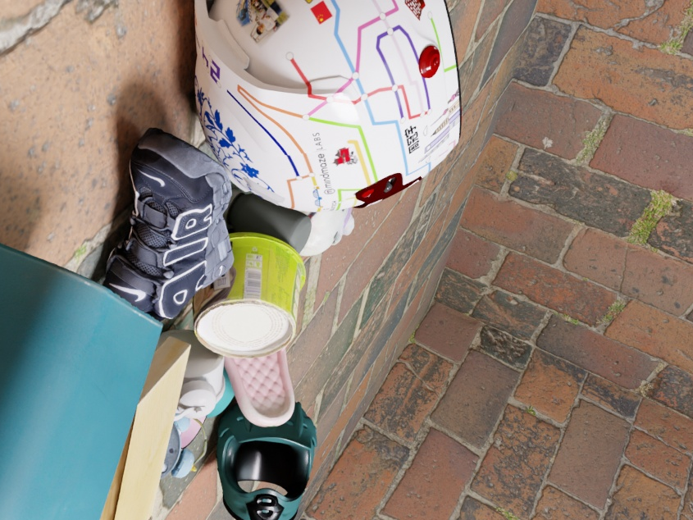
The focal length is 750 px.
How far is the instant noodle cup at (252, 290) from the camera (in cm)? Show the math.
Edge pixels: (247, 232), (247, 358)
Actual size ≈ 14.9 cm
Apparent size = 358 - 232 = 126 px
Distance from the camera = focal length * actual size / apparent size = 750 * 14.9 / 126 = 88.7 cm
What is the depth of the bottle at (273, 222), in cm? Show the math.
Edge pixels: (228, 209), (310, 232)
Actual size ≈ 10.5 cm
Apparent size = sqrt((310 - 228)^2 + (232 - 209)^2) = 85 px
Distance from the camera = focal length * actual size / apparent size = 750 * 10.5 / 85 = 92.6 cm
